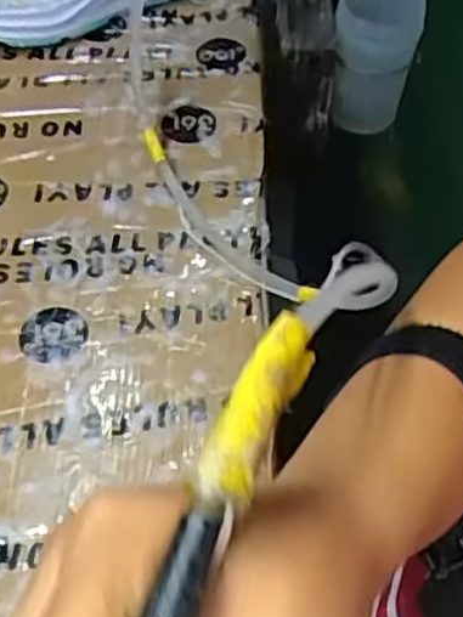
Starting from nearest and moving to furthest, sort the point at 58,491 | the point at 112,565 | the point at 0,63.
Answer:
the point at 112,565 → the point at 58,491 → the point at 0,63

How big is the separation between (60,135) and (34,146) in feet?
0.055

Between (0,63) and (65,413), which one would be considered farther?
(0,63)

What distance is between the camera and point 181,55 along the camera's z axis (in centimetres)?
55.7

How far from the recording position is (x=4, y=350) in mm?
422

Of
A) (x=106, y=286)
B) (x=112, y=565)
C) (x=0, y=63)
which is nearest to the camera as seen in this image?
(x=112, y=565)

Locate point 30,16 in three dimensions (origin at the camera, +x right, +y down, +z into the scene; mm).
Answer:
(-130, -192, 540)

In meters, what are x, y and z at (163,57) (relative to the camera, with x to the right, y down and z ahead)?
(-0.046, -0.171, 0.554)

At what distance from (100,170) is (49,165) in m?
0.032

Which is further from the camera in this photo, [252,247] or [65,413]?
[252,247]

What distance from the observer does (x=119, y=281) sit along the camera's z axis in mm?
447

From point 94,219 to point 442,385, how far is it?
0.262m

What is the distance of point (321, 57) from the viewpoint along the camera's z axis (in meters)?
0.672

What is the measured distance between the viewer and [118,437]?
392 millimetres

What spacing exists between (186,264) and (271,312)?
57 millimetres

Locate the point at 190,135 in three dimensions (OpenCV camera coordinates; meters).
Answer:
(-0.025, -0.109, 0.512)

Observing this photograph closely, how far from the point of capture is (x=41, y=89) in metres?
0.537

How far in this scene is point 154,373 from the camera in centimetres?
41.2

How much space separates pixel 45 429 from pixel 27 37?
28.3 cm

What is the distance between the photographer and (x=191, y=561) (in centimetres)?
16.4

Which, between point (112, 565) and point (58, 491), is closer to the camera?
point (112, 565)

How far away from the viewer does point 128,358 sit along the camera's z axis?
1.365 feet

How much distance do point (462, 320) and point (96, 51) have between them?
365 mm
